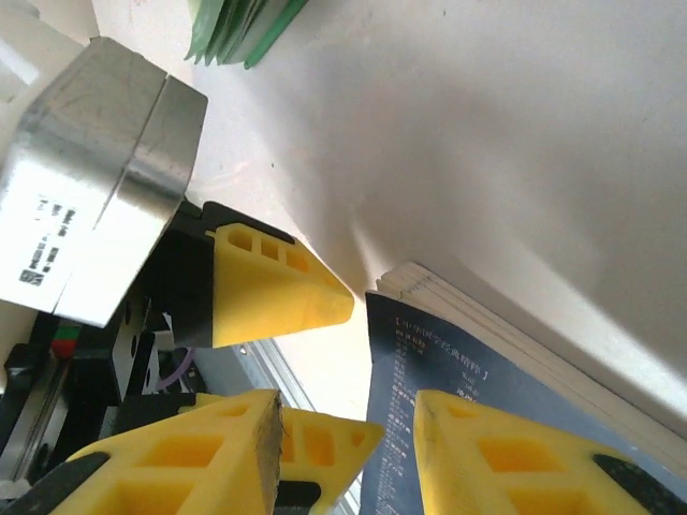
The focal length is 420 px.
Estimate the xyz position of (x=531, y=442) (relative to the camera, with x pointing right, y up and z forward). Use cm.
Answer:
(3.2, -3.1, 6.9)

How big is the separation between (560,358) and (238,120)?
0.190m

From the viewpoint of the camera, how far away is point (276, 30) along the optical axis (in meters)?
0.156

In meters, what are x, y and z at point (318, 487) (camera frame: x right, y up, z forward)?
(-0.005, -0.057, 0.103)

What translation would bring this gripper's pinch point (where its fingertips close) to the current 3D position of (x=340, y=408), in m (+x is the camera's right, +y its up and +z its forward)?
(-0.001, -0.054, 0.150)

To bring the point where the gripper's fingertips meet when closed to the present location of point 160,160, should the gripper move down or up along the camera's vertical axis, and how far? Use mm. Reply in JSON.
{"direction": "up", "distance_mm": 49}

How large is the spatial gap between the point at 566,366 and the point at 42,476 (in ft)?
0.408

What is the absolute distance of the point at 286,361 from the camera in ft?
0.989

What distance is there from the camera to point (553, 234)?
96 mm

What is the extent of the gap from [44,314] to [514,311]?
0.408ft

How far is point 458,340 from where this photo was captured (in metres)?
0.120

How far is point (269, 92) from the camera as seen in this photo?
186 millimetres

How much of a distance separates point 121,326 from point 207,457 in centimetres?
5.4

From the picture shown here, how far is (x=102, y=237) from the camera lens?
70 millimetres

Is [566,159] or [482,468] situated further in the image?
[566,159]

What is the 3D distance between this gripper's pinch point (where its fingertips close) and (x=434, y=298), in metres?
0.048

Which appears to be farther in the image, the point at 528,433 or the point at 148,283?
the point at 148,283

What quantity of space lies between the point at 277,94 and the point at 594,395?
6.22 inches

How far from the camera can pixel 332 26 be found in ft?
0.446

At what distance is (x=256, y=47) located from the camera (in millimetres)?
172

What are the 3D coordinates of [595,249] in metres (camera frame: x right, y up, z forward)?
(0.054, 0.001, 0.089)

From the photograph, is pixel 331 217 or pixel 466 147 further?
pixel 331 217

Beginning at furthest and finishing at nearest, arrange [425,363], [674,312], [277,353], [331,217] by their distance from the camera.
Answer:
[277,353]
[331,217]
[425,363]
[674,312]

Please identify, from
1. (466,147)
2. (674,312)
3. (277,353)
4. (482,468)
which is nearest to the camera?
(482,468)

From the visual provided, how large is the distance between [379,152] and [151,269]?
0.085m

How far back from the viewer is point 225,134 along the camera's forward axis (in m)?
0.248

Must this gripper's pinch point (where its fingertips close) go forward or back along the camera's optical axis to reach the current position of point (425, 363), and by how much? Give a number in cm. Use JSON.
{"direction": "forward", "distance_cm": 4.2}
